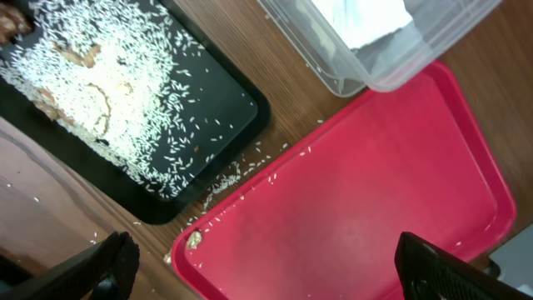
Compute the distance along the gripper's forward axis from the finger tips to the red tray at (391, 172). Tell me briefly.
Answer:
About 23.4cm, forward only.
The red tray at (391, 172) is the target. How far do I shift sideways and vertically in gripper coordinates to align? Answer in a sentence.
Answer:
Move the gripper 16.4cm right and 10.8cm down.
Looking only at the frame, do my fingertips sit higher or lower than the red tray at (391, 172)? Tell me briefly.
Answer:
In the frame, the fingertips appear lower than the red tray at (391, 172).
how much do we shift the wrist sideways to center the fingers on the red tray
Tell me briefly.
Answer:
Just about 16.4cm right.
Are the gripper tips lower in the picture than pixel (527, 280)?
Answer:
No.
